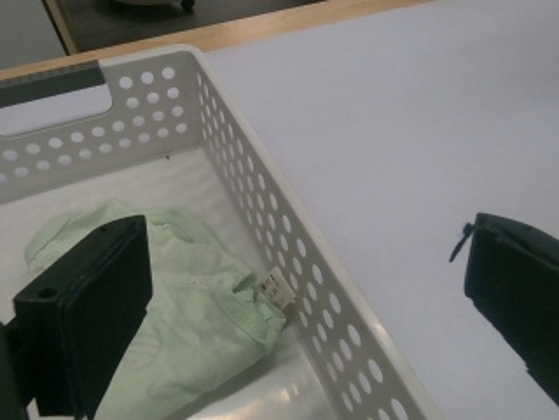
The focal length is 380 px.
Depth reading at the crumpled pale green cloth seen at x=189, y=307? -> 7.9 inches
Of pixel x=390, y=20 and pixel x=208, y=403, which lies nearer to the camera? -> Pixel x=208, y=403
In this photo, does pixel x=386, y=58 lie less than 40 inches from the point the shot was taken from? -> Yes
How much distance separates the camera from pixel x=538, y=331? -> 2.9 inches
